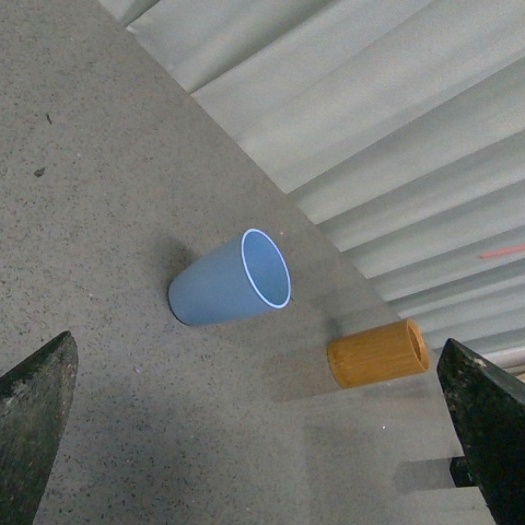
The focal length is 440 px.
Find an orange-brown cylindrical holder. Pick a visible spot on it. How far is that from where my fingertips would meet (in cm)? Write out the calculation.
Where the fingertips would meet: at (258, 347), depth: about 10.2 cm
Orange-brown cylindrical holder: at (378, 352), depth: about 62.8 cm
Forward = object depth - fingertip depth = 62.8 - 10.2 = 52.6 cm
Right of the fingertips: about 22.7 cm
Down from the fingertips: about 10.3 cm
Total distance = sqrt(forward^2 + right^2 + down^2) = sqrt(52.6^2 + 22.7^2 + 10.3^2) = 58.2 cm
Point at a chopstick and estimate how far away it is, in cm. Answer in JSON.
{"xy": [522, 247], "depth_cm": 86.1}
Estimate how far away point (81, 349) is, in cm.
33.3
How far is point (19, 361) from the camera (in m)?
0.289
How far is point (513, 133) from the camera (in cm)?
67.3
